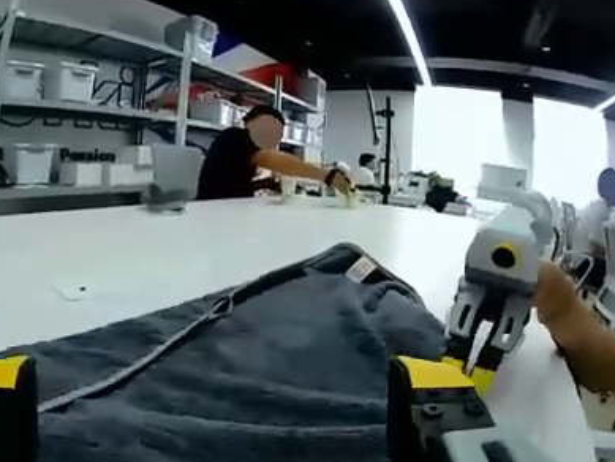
Determine whether the point at (x=204, y=125) is located at a distance greater than 1 metre from the camera. Write 1 for yes and 0 for no.
Answer:
1
How much distance lies between the point at (x=46, y=333) and the point at (x=253, y=53), point to point? In m, please. Roughly is fine.
Answer:
4.8 metres.
How much distance separates the camera from the point at (x=139, y=173)? In m, please. Roughly is fine.
Answer:
2.2 metres.
